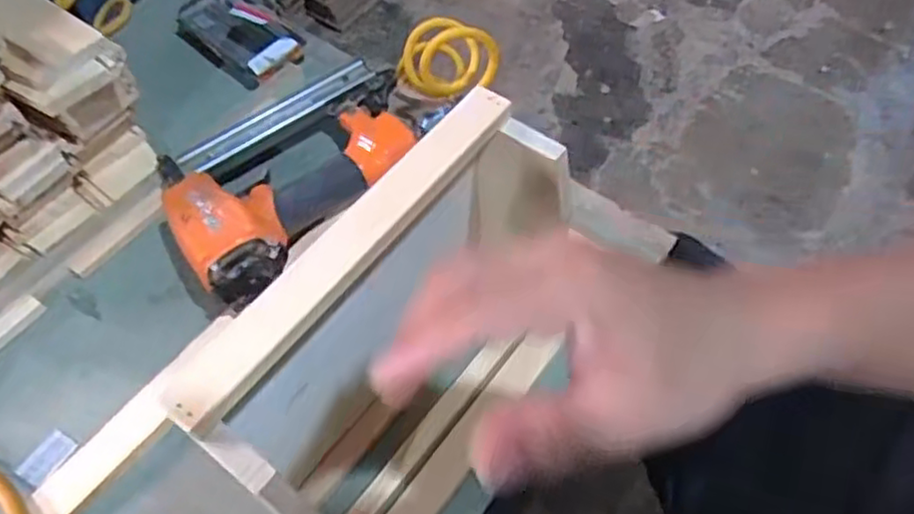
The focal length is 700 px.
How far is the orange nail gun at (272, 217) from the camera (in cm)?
57.9
